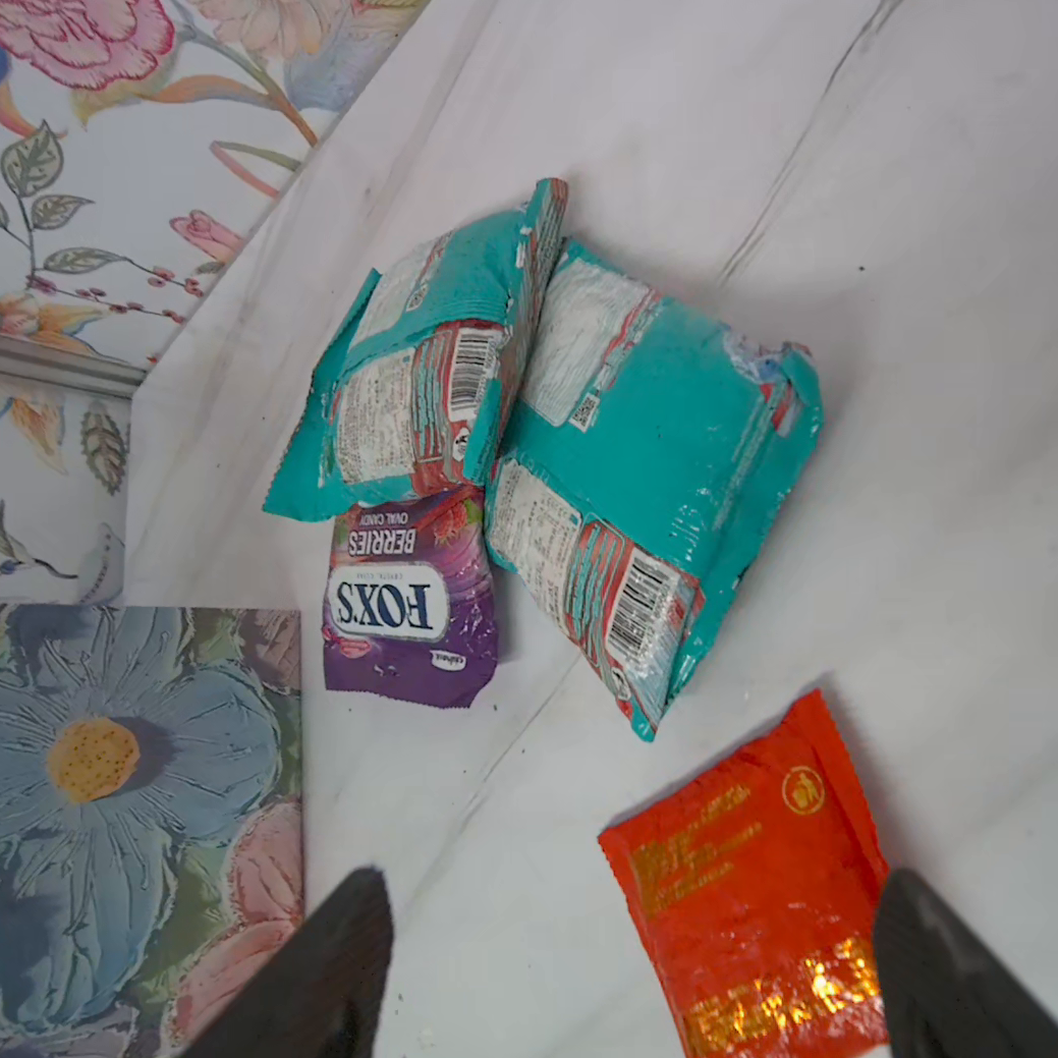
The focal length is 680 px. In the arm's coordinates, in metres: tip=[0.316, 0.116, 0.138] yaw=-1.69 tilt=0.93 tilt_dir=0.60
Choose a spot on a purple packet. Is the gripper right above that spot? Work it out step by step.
Purple packet: at (409, 590)
Going straight down, the gripper lands at: (918, 779)
Error right in the picture: about -0.212 m
Error up in the picture: about 0.058 m
Picture right, in the arm's axes = (cos(yaw), sin(yaw)) = (cos(-1.69), sin(-1.69)) = (-0.119, -0.993)
Picture up, in the arm's axes = (-sin(yaw), cos(yaw)) = (0.993, -0.119)
Move = error right * picture right + error up * picture up = -0.212 * (-0.119, -0.993) + 0.058 * (0.993, -0.119) = (0.083, 0.204) m
Target = tip + move = (0.316, 0.116) + (0.083, 0.204) = (0.399, 0.320) m
Length of the move = sqrt(0.083^2 + 0.204^2) = 0.220 m
Lined up (within 0.02 m)? 0.220 >= 0.02, so no
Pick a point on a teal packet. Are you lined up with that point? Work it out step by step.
Teal packet: at (667, 420)
Going straight down, the gripper lands at: (918, 779)
Error right in the picture: about -0.055 m
Error up in the picture: about 0.097 m
Picture right, in the arm's axes = (cos(yaw), sin(yaw)) = (cos(-1.69), sin(-1.69)) = (-0.119, -0.993)
Picture up, in the arm's axes = (-sin(yaw), cos(yaw)) = (0.993, -0.119)
Move = error right * picture right + error up * picture up = -0.055 * (-0.119, -0.993) + 0.097 * (0.993, -0.119) = (0.103, 0.043) m
Target = tip + move = (0.316, 0.116) + (0.103, 0.043) = (0.419, 0.159) m
Length of the move = sqrt(0.103^2 + 0.043^2) = 0.112 m
Lined up (within 0.02 m)? 0.112 >= 0.02, so no
